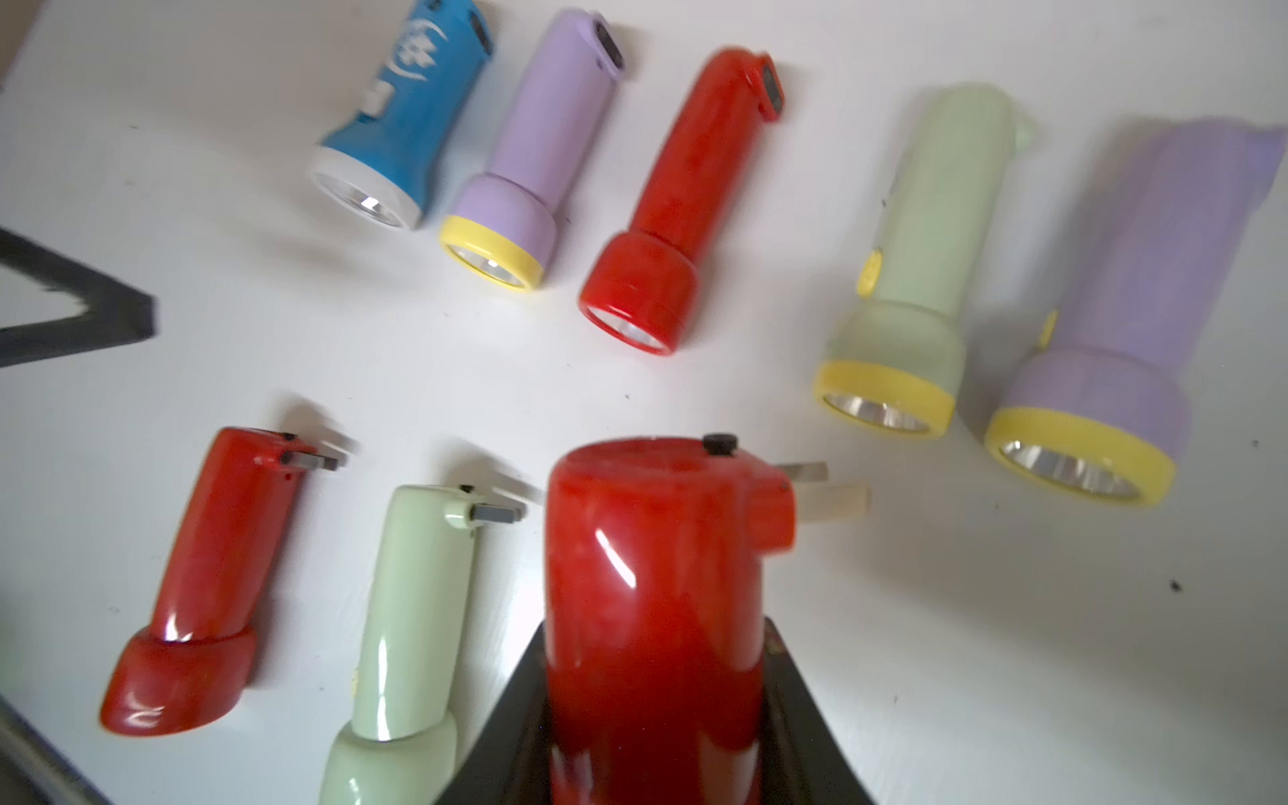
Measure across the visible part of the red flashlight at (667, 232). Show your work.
Real size ≈ 12.4 cm
Edge pixels: (620, 339), (748, 51)
Size in the image = √((748 − 620)² + (339 − 51)²) = 315 px
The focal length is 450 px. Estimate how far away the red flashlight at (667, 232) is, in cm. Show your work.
Distance = focal length × real size / size in the image = 450 × 12.4 / 315 = 17.7 cm
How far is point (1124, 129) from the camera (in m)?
0.177
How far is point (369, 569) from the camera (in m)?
0.213
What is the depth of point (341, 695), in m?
0.207
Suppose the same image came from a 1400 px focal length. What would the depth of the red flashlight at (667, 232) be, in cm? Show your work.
Distance = focal length × real size / size in the image = 1400 × 12.4 / 315 = 55.1 cm
